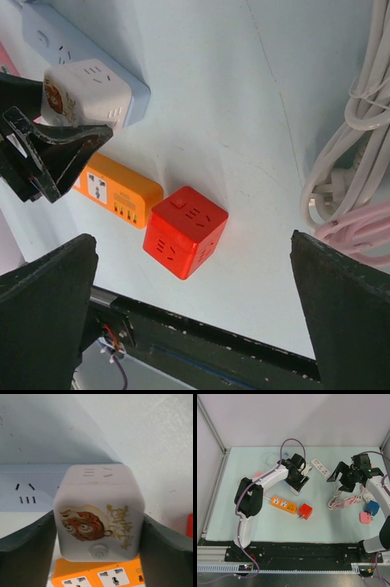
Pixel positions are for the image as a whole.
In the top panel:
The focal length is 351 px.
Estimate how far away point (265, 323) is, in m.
0.395
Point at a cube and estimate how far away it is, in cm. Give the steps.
Pixel: (86, 93)
Opposite edges: (43, 90), (132, 96)
Size in pixels = √((132 - 43)² + (96 - 90)²) = 89 px
Real size ≈ 7.8 cm
Distance from the camera = focal length · real size / size in pixels = 351 · 7.8 / 89 = 30.8 cm
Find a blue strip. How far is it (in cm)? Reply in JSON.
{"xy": [92, 49], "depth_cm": 35.3}
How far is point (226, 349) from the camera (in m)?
0.458
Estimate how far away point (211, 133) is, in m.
0.327
